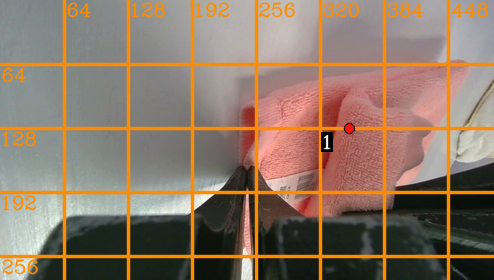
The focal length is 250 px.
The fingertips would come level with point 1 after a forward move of 2.0 centimetres.
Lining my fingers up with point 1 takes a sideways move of 6.3 centimetres right.
